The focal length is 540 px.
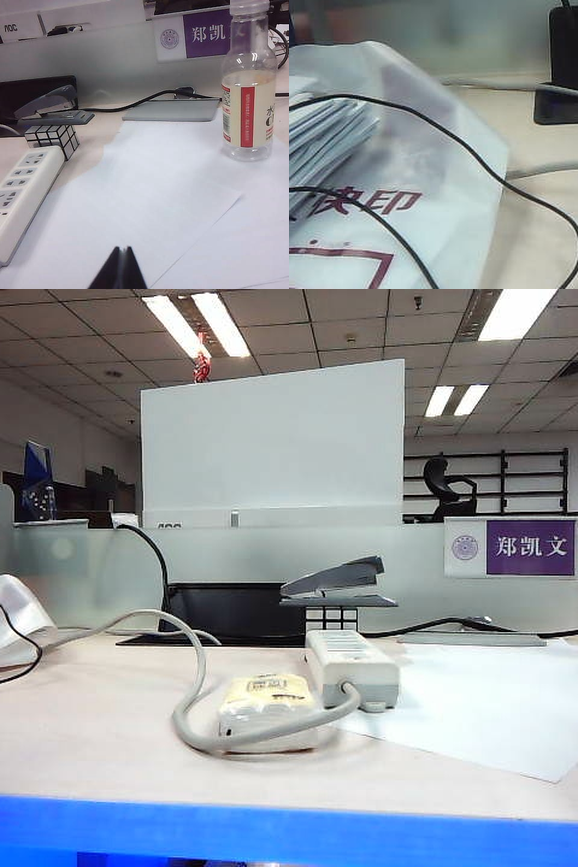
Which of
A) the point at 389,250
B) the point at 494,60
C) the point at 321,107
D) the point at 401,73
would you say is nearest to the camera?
the point at 389,250

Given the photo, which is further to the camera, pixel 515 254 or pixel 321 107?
pixel 321 107

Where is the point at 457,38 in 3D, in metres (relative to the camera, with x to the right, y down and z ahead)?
(0.029, -0.125, 0.664)

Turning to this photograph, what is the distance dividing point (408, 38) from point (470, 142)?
299 millimetres

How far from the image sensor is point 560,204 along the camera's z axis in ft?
1.32

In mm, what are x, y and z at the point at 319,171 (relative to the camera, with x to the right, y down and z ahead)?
(-76, 19, 396)

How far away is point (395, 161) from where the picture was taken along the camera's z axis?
429mm

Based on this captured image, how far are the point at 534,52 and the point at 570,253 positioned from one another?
13.97 inches

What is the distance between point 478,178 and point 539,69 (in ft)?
1.03

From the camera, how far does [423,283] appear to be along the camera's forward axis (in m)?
0.31

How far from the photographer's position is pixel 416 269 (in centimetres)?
32.2

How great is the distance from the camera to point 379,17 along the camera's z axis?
67.2 centimetres

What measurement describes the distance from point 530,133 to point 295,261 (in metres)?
0.26

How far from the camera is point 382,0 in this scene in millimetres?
662

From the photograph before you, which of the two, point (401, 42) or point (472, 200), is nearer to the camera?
point (472, 200)

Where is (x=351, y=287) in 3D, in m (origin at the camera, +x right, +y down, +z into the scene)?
(-0.045, 0.079, 0.312)

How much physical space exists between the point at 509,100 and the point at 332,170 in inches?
9.53

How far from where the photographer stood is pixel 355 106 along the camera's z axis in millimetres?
426

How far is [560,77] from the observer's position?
610mm

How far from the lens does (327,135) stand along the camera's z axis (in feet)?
1.33

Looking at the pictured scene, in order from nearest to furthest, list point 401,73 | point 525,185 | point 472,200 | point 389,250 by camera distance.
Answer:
1. point 389,250
2. point 472,200
3. point 525,185
4. point 401,73

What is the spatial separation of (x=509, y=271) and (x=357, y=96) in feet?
0.57

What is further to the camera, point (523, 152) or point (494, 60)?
point (494, 60)
